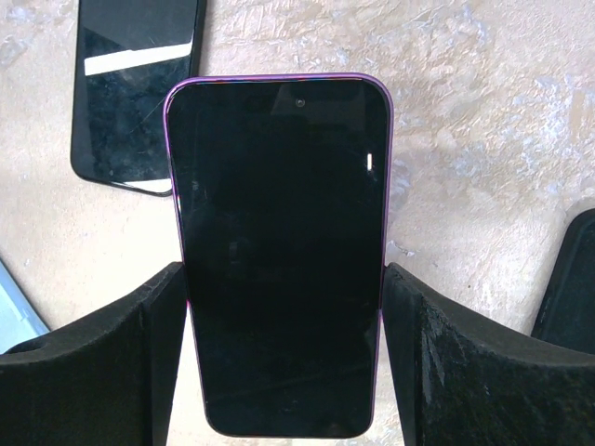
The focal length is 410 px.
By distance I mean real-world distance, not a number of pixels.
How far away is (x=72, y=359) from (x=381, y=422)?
0.212 m

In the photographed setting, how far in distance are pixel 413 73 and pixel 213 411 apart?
6.97 inches

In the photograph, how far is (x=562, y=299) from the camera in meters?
0.194

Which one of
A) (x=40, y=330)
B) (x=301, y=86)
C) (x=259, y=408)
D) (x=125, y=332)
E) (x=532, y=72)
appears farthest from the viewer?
(x=40, y=330)

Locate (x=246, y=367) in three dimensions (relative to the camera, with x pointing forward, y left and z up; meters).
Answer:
(0.154, 0.020, -0.056)

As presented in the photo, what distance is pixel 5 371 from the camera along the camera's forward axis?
0.164ft

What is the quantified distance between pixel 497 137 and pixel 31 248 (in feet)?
0.947

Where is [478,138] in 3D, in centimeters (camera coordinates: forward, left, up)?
(19.5, -8.7, 4.0)

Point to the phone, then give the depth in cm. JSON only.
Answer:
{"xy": [279, 252], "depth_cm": 13.7}

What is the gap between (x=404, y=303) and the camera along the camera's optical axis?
0.116m

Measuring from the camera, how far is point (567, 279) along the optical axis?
0.192 meters

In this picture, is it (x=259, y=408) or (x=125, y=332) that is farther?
(x=259, y=408)

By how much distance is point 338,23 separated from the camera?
0.198 metres

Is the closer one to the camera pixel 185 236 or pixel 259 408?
pixel 185 236

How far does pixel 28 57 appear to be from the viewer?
0.778 ft

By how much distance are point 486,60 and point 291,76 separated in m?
0.116

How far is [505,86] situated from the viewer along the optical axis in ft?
0.618

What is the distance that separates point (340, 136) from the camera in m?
0.124
